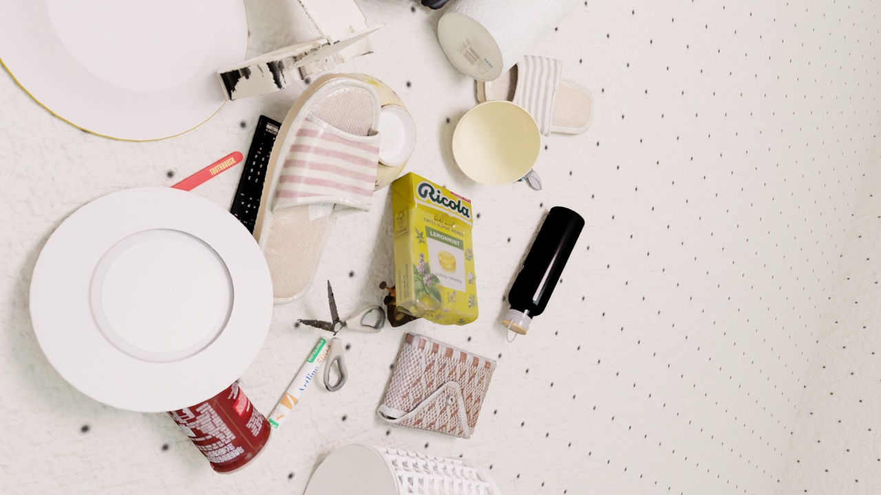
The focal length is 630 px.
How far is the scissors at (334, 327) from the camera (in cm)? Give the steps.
Opposite edges: (381, 306), (325, 388)
Actual size across the view ≈ 11.9 cm
Size in the image = √((381 − 325)² + (388 − 306)²) = 99 px
Depth = focal length × actual size ÷ size in the image = 630 × 11.9 ÷ 99 = 75.7 cm
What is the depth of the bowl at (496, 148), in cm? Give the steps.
Opposite edges: (451, 142), (541, 142)
Actual size across the view ≈ 12.4 cm
Size in the image = 541 − 451 = 90 px
Depth = focal length × actual size ÷ size in the image = 630 × 12.4 ÷ 90 = 86.8 cm
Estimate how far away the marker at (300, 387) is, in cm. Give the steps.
Opposite edges: (327, 340), (271, 426)
Actual size across the view ≈ 12.0 cm
Size in the image = √((327 − 271)² + (426 − 340)²) = 103 px
Depth = focal length × actual size ÷ size in the image = 630 × 12.0 ÷ 103 = 73.4 cm
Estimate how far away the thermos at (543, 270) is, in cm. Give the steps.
Opposite edges: (571, 209), (512, 331)
Actual size across the view ≈ 21.5 cm
Size in the image = √((571 − 512)² + (331 − 209)²) = 136 px
Depth = focal length × actual size ÷ size in the image = 630 × 21.5 ÷ 136 = 99.6 cm
